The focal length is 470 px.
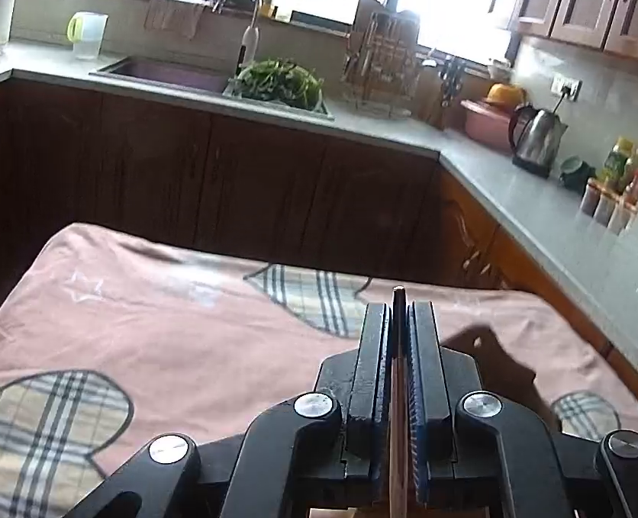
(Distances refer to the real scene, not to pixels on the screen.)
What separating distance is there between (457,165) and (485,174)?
0.089m

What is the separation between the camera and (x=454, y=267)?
49.14 inches

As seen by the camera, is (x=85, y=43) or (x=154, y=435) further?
(x=85, y=43)

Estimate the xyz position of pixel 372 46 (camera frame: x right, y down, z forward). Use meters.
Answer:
(0.184, -0.781, 1.603)

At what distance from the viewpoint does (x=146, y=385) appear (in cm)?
44.4

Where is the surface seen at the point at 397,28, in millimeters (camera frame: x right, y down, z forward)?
(278, -865, 1607)

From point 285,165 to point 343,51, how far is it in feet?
2.204

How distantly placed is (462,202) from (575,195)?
44.2 cm

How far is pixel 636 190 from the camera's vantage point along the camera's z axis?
1.096 meters

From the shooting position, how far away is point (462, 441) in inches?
3.10

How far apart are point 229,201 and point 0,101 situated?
2.718 feet

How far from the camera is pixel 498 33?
6.392 feet

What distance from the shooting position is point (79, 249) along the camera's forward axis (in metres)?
0.601

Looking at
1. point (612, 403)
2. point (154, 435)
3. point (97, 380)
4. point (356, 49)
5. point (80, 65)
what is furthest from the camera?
point (356, 49)

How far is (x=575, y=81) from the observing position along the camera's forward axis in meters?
1.544

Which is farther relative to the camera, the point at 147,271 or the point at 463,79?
the point at 463,79

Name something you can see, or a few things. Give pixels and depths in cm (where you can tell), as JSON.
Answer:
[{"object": "dark chopstick", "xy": [397, 495]}, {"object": "pink tablecloth", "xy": [149, 320], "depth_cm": 53.1}]

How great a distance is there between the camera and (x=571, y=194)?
1359mm
